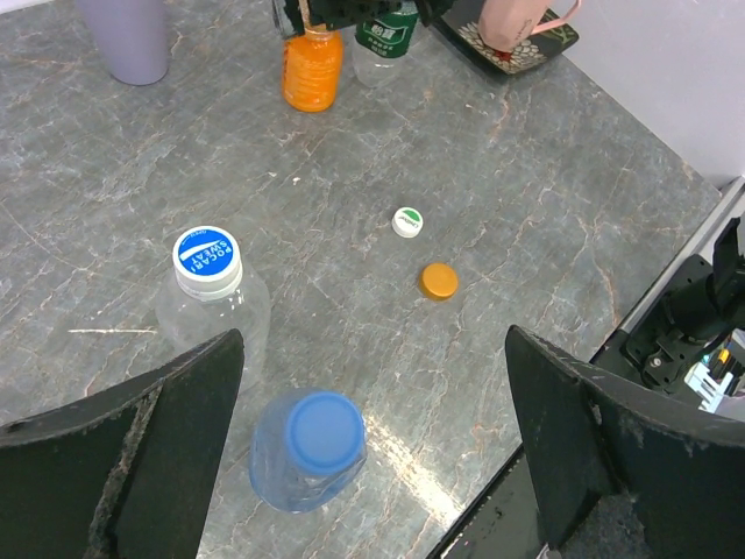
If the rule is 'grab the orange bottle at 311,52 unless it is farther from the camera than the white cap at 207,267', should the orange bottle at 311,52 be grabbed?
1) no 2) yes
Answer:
1
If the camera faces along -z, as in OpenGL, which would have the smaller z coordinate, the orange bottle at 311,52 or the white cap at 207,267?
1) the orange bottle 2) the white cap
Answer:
1
